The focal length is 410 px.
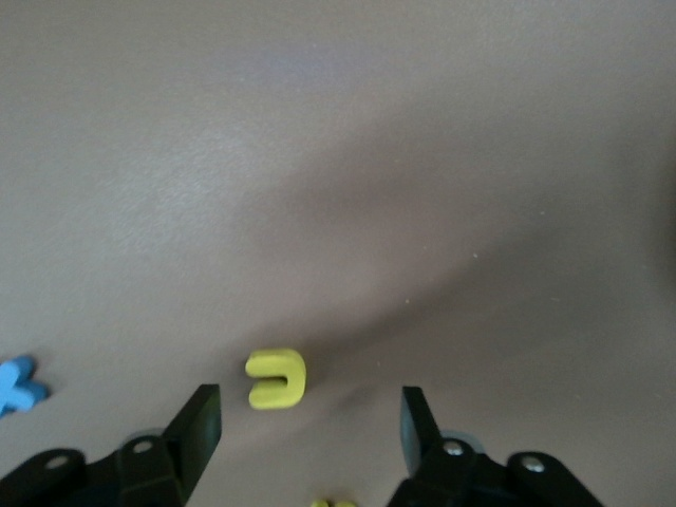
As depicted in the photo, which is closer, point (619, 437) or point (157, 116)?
point (157, 116)

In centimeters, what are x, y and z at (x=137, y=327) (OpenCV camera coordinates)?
(-9.0, 3.2, 18.0)

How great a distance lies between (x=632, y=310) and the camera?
17.8 cm

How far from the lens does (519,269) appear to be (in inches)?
6.89

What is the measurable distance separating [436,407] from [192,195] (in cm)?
14.2

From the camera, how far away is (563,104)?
0.537 feet

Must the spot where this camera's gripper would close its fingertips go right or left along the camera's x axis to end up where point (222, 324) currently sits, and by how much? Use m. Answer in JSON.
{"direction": "left", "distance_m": 0.041}

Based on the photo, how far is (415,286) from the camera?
0.18m

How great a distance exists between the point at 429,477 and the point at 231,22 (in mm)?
170

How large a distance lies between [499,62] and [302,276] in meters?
0.12

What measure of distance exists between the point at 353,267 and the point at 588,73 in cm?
12.3

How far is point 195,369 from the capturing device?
0.18m

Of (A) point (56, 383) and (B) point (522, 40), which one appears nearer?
(B) point (522, 40)

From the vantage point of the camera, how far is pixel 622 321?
0.18m

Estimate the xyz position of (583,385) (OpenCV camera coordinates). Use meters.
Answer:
(0.110, 0.059, 0.184)

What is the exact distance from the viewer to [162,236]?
17.3 centimetres

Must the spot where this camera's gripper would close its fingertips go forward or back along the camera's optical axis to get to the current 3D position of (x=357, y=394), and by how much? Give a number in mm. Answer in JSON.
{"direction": "forward", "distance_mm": 21}

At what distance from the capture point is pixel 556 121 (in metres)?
0.17

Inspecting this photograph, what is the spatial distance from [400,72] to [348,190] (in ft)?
0.17

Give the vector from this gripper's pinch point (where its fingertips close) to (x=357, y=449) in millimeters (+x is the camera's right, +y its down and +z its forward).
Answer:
(19, 31, 26)

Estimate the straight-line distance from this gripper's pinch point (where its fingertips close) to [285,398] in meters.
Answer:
0.02

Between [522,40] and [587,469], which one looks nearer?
[522,40]

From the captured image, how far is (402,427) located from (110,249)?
14.0cm

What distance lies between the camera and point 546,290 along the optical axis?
17.7 cm

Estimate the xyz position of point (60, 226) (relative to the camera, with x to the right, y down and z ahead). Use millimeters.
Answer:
(-119, -12, 173)
